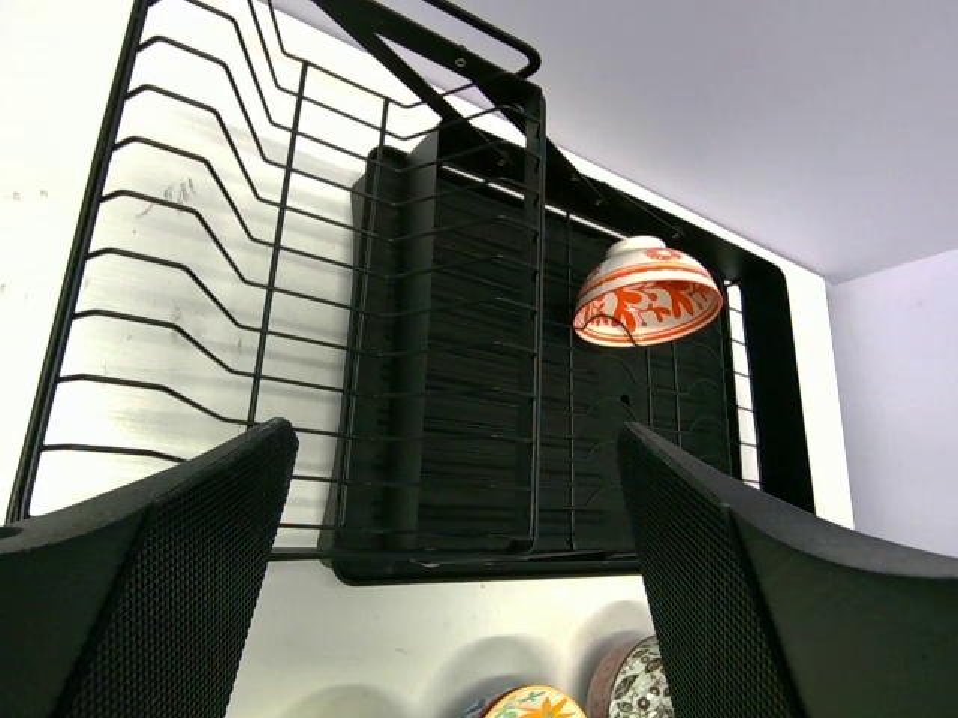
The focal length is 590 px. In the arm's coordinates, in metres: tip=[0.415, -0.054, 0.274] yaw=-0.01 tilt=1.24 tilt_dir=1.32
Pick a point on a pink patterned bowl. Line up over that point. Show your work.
Pink patterned bowl: at (650, 295)
Spot straight below the gripper: (228, 486)
Gap right in the picture ≈ 0.305 m
Gap up in the picture ≈ 0.172 m
Picture right, in the arm's axes = (cos(yaw), sin(yaw)) = (cos(-0.01), sin(-0.01)) = (1.000, -0.010)
Picture up, in the arm's axes = (-sin(yaw), cos(yaw)) = (0.010, 1.000)
Move = gap right × picture right + gap up × picture up = 0.305 × (1.000, -0.010) + 0.172 × (0.010, 1.000) = (0.307, 0.169) m
Target = tip + move = (0.415, -0.054) + (0.307, 0.169) = (0.722, 0.115) m
Distance to move = √(0.307² + 0.169²) = 0.350 m
Lined up before moving (within 0.02 m)? 0.350 ≥ 0.02, so no
